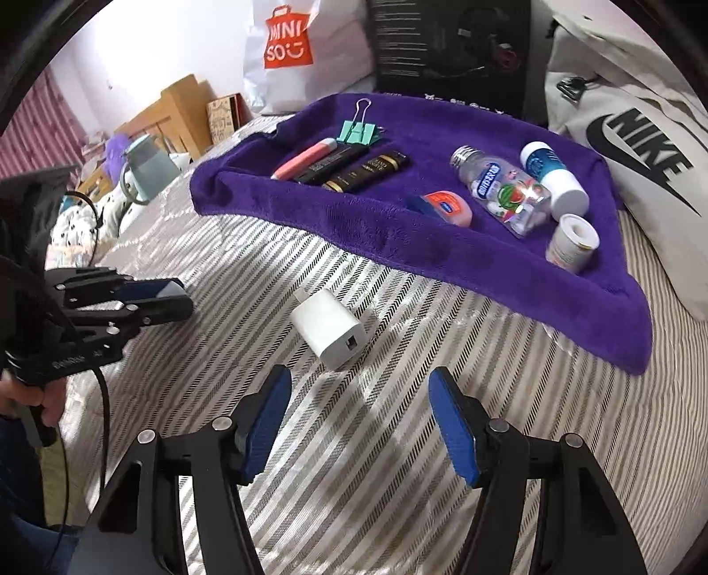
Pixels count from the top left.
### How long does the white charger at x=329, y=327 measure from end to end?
0.040 metres

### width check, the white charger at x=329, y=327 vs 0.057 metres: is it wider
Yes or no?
No

